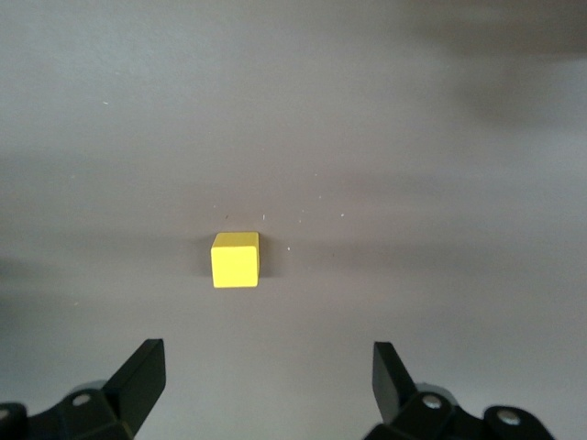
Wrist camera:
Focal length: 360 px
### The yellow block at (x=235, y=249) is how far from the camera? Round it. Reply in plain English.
Maybe 39 cm.

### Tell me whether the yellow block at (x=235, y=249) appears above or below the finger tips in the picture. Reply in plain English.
In the picture, the yellow block at (x=235, y=249) is above the finger tips.

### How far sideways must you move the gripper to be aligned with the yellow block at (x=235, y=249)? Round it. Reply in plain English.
Probably 5 cm to the left.

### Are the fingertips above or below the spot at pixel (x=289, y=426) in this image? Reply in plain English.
In the image, the fingertips are above the spot at pixel (x=289, y=426).

